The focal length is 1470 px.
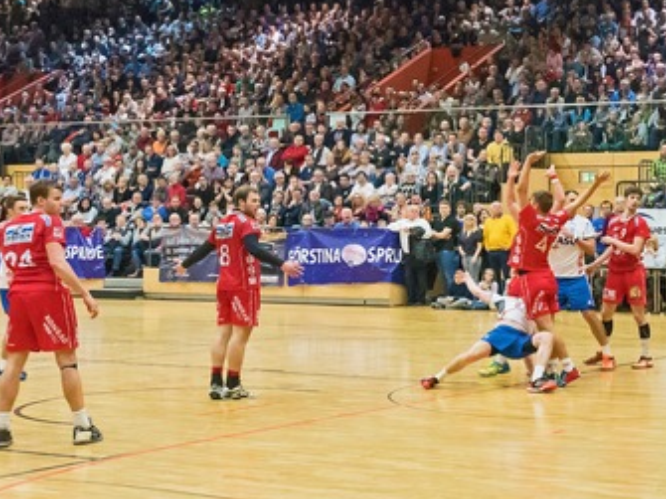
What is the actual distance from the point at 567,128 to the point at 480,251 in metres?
3.01

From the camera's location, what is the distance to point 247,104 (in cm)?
3303

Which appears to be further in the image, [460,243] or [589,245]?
[460,243]

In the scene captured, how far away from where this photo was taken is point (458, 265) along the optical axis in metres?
24.2

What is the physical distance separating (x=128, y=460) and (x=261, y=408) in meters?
2.57

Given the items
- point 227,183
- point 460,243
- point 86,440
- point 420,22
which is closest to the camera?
point 86,440

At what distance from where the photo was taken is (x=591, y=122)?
2479 cm

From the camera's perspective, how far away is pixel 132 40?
3916cm

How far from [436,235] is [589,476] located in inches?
623

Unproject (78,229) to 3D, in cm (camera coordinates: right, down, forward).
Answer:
(-481, -38, 2850)

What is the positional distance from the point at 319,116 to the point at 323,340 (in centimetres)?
1126

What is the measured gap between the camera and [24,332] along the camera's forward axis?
987 cm

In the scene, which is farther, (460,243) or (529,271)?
(460,243)

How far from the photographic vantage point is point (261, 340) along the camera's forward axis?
1803 cm

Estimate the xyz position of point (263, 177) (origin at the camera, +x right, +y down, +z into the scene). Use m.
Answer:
(-1.29, -1.34, 27.61)

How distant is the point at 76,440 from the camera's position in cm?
989

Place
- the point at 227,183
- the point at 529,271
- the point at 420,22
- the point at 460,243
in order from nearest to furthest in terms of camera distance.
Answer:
the point at 529,271 < the point at 460,243 < the point at 227,183 < the point at 420,22

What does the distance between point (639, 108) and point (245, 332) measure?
45.3 ft

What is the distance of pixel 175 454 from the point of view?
9433 mm

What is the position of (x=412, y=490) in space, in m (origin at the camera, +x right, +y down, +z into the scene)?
(0.43, 1.30, 7.99)

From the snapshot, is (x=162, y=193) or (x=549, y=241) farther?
(x=162, y=193)

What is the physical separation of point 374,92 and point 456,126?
4.62 metres

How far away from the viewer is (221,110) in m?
33.4
